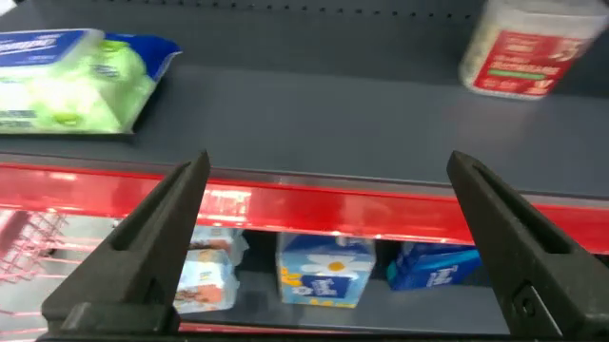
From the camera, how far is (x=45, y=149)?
25.0 cm

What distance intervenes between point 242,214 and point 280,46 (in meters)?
0.228

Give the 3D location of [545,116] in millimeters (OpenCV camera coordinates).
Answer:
(240, -55, 311)

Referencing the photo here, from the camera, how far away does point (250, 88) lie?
12.49 inches

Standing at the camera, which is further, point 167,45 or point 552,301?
point 167,45

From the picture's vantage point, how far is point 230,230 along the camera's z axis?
22.57 inches

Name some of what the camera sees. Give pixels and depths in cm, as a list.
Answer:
- wipes pack (66, 81): 22.7 cm

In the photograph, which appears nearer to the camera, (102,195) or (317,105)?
(102,195)

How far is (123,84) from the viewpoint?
0.250 m

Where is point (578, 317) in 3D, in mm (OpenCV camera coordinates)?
(56, 30, 65)

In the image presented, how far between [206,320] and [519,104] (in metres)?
0.579

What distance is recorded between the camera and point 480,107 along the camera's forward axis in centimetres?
31.6

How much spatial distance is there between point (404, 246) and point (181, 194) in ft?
1.689

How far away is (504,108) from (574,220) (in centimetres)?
12.3

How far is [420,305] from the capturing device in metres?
0.606

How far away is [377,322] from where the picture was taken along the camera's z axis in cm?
58.4

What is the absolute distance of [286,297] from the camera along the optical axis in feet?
1.873

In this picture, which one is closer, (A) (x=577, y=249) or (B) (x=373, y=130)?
(A) (x=577, y=249)
